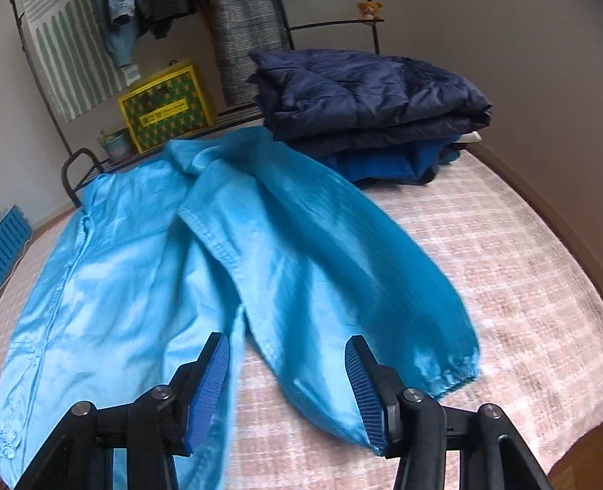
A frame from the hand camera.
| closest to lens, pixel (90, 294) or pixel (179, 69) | pixel (90, 294) |
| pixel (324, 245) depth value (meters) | 0.254 |
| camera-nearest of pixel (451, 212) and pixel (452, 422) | pixel (452, 422) |
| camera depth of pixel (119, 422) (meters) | 0.056 |
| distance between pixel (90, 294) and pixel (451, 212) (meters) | 0.479 |
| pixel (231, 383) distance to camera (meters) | 0.188 |
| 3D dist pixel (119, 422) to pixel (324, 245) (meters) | 0.216 |
